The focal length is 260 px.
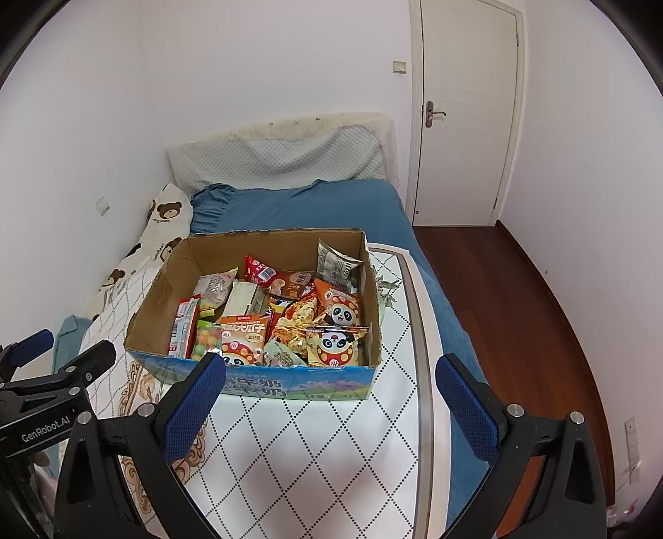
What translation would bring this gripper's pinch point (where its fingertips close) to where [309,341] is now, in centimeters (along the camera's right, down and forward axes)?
(-2.7, 4.4, 20.6)

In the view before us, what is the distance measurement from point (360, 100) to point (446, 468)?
5.589 feet

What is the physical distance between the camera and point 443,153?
1517 mm

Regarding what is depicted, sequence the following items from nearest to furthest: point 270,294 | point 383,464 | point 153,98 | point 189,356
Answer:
point 383,464, point 189,356, point 270,294, point 153,98

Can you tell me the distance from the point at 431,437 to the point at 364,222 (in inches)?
41.85

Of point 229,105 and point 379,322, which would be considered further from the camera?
point 229,105

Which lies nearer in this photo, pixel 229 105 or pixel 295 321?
pixel 295 321

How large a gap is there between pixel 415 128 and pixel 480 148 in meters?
0.541

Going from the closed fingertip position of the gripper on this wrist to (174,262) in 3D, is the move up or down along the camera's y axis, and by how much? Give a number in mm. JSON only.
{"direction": "up", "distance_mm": 69}

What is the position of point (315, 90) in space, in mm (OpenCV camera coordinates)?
(-79, -1141, 1231)

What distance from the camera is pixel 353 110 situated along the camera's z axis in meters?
1.332

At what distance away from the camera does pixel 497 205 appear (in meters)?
1.785

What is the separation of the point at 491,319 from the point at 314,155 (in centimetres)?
146.7

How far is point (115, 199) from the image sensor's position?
972 millimetres

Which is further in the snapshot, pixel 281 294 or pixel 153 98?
pixel 153 98

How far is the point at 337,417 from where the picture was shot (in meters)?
0.303

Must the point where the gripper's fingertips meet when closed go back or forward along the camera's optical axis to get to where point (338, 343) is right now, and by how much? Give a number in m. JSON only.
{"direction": "forward", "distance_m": 0.194}

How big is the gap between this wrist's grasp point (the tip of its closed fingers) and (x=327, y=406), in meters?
0.227

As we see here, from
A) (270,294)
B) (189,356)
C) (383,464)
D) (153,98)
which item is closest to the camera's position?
(383,464)

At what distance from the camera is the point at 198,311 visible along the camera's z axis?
15.20 inches

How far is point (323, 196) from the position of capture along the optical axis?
4.648 ft

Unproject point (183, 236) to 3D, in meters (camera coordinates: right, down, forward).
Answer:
(-0.793, -0.242, 1.225)

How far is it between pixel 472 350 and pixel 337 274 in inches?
10.15

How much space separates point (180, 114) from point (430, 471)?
1.979 meters

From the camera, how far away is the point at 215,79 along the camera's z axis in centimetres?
109.6

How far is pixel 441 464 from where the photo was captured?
239 mm

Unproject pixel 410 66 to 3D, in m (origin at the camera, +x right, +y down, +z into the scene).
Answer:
(0.499, -1.311, 1.108)
